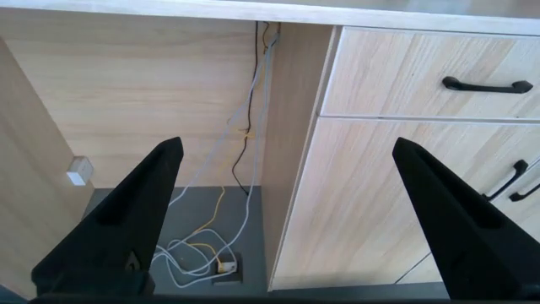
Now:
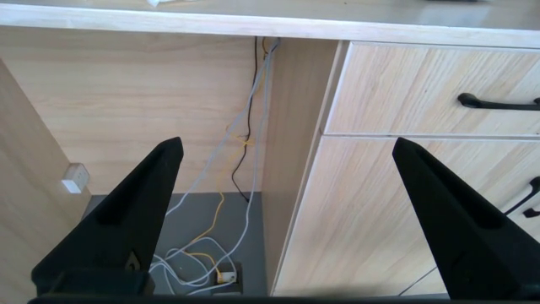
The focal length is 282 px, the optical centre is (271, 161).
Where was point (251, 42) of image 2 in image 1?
[252, 37]
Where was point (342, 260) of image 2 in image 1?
[339, 245]
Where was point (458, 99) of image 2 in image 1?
[443, 82]
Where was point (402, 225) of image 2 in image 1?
[394, 209]
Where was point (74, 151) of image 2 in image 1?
[79, 144]
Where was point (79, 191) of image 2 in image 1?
[83, 183]
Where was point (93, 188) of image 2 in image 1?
[96, 182]
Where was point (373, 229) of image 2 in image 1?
[367, 212]
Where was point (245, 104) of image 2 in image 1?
[245, 98]
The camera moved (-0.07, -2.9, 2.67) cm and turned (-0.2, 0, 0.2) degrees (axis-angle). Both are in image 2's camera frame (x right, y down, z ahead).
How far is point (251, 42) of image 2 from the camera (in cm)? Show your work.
Same point in image 1: (252, 37)
Lens distortion: small
Without the rotation = (252, 37) rotated by (0.2, 0, -0.2) degrees = (252, 36)
Disparity in y = 36 − 42 = -6 px, too small to triangulate
Depth ≈ 77.5 cm
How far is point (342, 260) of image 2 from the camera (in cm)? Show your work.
Same point in image 1: (339, 245)
Lens distortion: small
Without the rotation = (339, 245) rotated by (0.2, 0, -0.2) degrees = (339, 244)
Disparity in y = 244 − 260 = -16 px
Pixels from centre = 244 − 161 = 83 px
Depth = (focal length × move down − pixels from centre × move ahead) / disparity = (282 × (-2.9) − 83 × 2.67) / (-16) = (-817.8 − 221.61) / (-16) = -1039.41 / (-16) = 65.0 cm
